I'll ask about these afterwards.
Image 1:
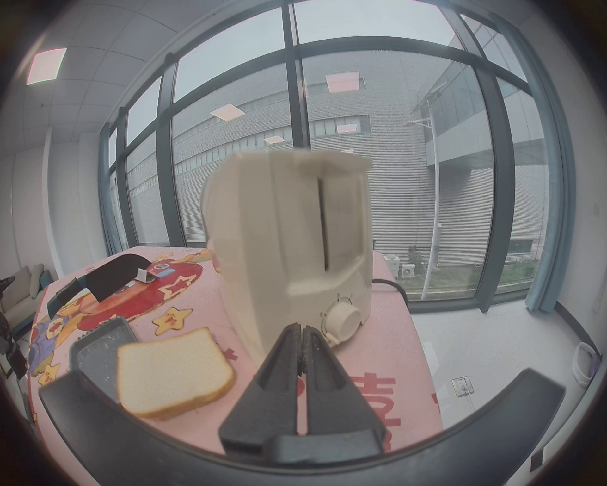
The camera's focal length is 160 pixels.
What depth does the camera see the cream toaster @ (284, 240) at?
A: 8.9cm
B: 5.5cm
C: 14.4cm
A
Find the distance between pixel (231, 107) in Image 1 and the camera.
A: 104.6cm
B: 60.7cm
A
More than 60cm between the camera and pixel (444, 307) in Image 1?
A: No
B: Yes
B
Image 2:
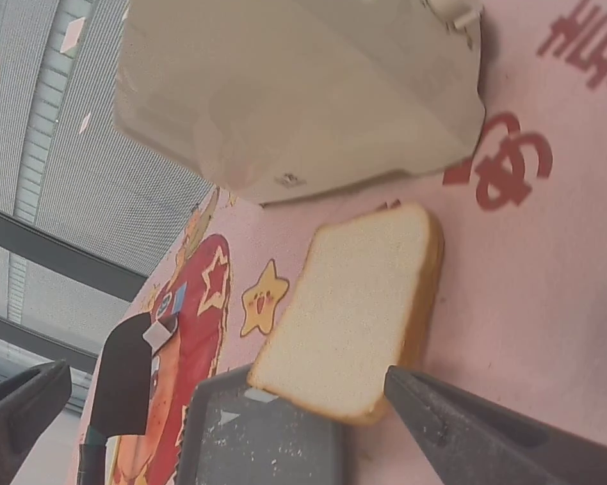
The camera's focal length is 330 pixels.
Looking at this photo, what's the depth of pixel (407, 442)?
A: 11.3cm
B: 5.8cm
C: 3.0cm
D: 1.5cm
A
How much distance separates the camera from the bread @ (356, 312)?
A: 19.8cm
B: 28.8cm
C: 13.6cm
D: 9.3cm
C
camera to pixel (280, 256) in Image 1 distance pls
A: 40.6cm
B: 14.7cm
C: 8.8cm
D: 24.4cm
C
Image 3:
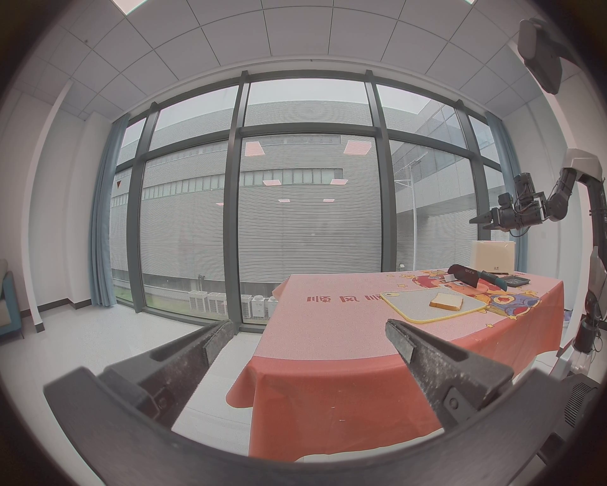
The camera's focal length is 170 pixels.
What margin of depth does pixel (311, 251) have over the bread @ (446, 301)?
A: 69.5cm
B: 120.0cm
B
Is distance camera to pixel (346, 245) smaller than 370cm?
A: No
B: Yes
B
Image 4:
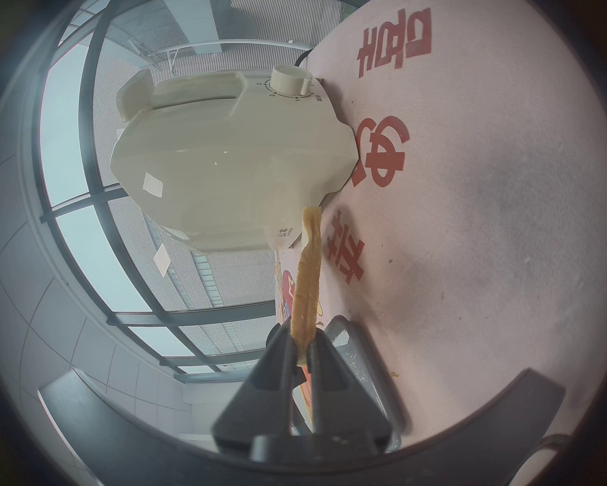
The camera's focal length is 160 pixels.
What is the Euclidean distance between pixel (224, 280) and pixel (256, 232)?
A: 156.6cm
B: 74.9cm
A
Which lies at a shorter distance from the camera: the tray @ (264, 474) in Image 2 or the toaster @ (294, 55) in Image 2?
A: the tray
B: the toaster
B
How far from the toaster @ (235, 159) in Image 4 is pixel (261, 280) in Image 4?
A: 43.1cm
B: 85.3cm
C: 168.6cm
C
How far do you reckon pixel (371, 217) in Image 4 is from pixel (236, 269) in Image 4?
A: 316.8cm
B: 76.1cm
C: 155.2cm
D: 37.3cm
C
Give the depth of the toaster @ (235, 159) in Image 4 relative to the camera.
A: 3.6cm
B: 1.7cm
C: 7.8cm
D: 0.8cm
C
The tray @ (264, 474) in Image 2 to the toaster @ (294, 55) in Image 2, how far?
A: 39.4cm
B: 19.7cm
B
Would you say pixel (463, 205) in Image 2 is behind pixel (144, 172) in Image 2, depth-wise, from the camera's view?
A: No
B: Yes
A
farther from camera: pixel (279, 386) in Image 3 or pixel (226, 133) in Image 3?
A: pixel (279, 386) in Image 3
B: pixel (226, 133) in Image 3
B
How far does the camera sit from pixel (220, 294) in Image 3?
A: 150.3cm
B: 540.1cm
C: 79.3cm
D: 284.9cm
A
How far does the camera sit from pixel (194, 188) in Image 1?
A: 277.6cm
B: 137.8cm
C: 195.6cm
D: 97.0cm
B
